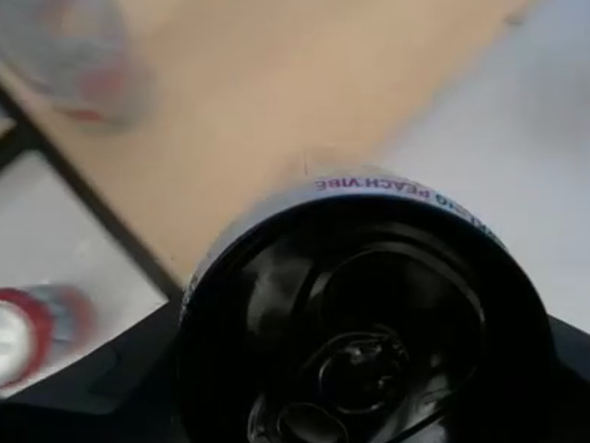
camera depth of the point at (345, 24): 31 cm
the point at (69, 42) depth from viewpoint: 17 cm
camera range to the point at (15, 254): 40 cm
closer one (the point at (272, 162), the point at (11, 57)): the point at (11, 57)
sensor-to-point at (103, 58) distance: 20 cm
point-to-point distance the point at (345, 24)–the point at (15, 254): 33 cm
